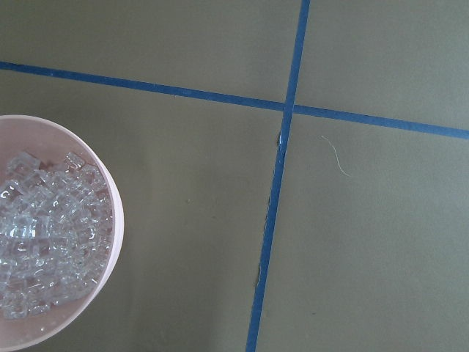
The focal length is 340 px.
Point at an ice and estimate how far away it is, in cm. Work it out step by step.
Position in the image: (57, 221)
Endpoints: (56, 164), (56, 305)
Size in pixels = 305 − 164 = 141 px
Actual size ≈ 14.3 cm
Depth = focal length × actual size ÷ size in pixels = 340 × 14.3 ÷ 141 = 34.5 cm
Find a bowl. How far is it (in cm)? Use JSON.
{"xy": [37, 136], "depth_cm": 33.1}
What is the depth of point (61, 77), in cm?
41.2
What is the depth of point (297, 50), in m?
0.41
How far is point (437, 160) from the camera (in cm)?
38.1
